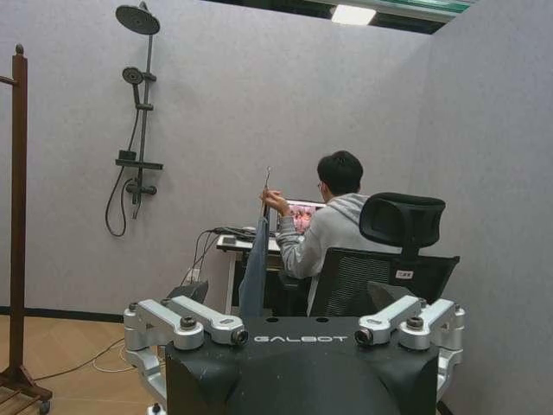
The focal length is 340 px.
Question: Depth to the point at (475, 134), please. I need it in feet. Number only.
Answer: 5.6

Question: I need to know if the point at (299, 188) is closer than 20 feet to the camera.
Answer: yes

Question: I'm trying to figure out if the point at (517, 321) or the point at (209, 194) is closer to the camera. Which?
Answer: point at (517, 321)

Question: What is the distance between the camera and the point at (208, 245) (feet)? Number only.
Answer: 7.6

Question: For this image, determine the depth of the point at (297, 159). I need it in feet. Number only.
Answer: 7.5

